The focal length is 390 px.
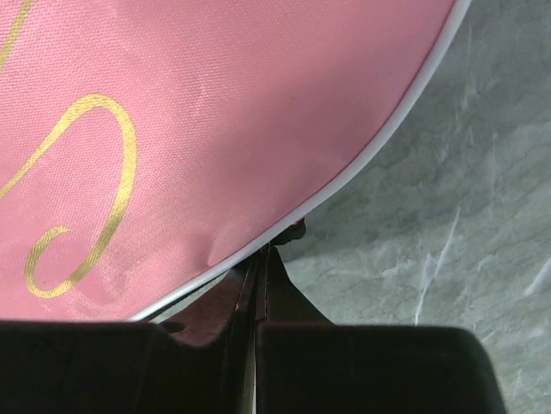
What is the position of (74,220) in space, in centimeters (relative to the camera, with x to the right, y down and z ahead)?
(-6.6, 0.5, 12.7)

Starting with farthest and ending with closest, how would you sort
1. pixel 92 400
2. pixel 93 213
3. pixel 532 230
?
pixel 532 230 > pixel 93 213 > pixel 92 400

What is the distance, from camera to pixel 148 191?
0.122 meters

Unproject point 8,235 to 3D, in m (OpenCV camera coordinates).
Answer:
(-0.090, 0.010, 0.130)

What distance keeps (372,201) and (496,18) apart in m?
0.065

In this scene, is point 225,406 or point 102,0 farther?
point 102,0

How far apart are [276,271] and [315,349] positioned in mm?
82

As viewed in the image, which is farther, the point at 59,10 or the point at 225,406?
the point at 59,10

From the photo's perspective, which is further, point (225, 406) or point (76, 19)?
point (76, 19)

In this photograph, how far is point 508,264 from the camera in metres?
0.154

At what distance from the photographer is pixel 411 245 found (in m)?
0.149

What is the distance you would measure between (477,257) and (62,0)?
0.529 ft

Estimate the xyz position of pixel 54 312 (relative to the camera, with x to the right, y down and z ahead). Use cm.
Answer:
(-8.5, 4.0, 14.8)

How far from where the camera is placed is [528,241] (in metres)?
0.149

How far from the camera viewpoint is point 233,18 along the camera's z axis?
0.328 feet

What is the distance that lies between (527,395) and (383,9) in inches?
8.05

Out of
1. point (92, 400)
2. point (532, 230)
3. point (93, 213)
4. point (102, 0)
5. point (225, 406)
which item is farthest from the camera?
point (532, 230)

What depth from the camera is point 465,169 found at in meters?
0.133

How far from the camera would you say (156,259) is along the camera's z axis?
0.137 metres

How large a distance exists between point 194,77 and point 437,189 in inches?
3.52

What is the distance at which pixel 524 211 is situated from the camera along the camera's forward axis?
142 millimetres

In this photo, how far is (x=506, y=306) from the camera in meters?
0.166
